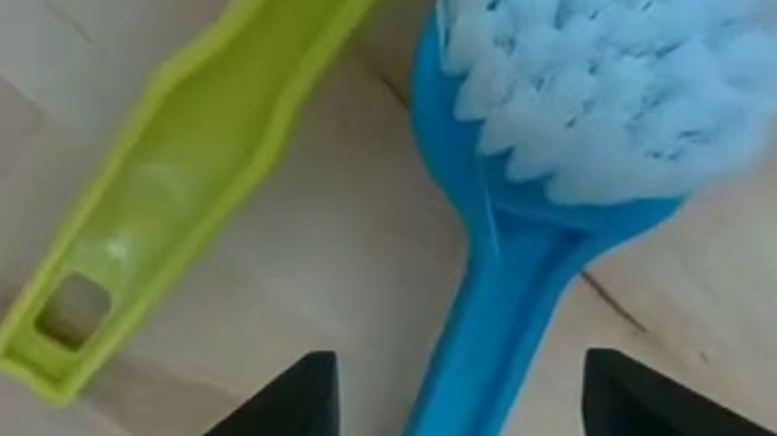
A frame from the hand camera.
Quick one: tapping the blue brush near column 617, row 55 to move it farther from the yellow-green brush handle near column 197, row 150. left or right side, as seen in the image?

Left

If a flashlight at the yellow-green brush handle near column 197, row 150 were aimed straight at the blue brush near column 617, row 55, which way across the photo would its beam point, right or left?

Right

